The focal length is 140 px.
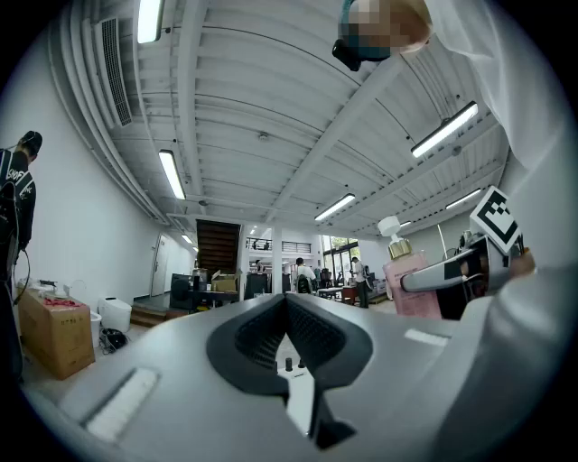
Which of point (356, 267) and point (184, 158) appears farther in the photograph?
point (356, 267)

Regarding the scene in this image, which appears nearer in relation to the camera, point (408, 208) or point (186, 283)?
point (186, 283)

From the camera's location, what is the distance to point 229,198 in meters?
2.97

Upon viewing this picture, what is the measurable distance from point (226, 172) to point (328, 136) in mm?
1782

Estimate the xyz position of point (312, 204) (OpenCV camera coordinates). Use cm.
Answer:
(64.0, -63.4, 339.5)

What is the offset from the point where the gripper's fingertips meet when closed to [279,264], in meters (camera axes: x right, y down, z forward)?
(-0.218, 0.957, 3.623)

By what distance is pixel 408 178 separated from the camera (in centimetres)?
212.9

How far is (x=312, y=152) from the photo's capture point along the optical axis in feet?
5.85

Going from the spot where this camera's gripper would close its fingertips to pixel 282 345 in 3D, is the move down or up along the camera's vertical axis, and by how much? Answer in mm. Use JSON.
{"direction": "down", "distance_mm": 2022}

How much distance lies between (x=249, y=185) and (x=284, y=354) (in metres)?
3.09

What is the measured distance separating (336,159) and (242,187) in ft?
6.11

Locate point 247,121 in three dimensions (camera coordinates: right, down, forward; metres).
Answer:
(-0.482, -1.336, 1.382)

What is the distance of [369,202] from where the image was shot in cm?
300.7

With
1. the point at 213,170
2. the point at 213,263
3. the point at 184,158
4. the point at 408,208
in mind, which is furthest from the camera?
the point at 213,263

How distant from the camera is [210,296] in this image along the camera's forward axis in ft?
7.99

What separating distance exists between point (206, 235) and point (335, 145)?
167.52 inches

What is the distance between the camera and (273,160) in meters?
2.03

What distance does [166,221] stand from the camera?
313.5cm

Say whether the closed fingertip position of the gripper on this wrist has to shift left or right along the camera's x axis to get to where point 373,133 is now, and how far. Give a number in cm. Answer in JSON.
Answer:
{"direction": "right", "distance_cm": 122.2}

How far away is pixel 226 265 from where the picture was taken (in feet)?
15.47

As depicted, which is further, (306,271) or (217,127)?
(306,271)

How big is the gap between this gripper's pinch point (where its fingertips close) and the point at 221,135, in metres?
2.13

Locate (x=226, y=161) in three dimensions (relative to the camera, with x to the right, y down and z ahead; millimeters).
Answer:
(-997, -1106, 1986)

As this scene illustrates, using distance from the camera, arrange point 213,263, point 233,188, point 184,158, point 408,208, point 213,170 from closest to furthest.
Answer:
point 184,158 < point 213,170 < point 233,188 < point 408,208 < point 213,263

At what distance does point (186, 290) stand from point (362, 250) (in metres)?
7.28

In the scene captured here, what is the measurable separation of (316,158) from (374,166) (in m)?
1.23

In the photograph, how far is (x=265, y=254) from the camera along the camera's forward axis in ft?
19.02
